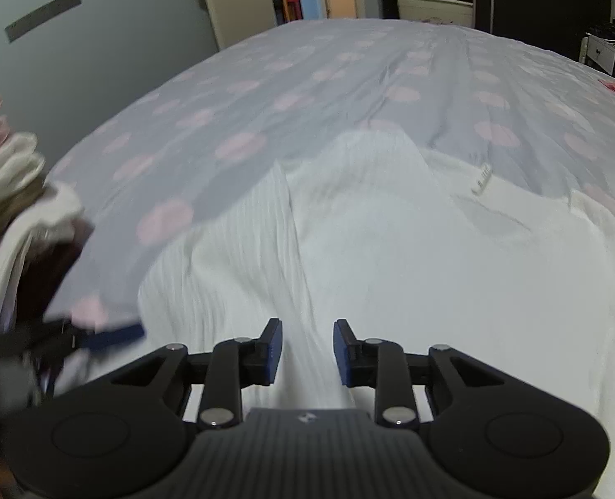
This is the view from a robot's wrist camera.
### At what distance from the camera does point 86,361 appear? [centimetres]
around 22 cm

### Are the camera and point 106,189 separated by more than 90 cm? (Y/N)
N

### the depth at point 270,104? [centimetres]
around 48 cm

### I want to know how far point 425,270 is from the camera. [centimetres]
around 23 cm

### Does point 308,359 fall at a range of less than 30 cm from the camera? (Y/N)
Y

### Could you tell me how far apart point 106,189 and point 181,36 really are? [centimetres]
around 167 cm

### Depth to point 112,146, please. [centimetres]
around 52 cm

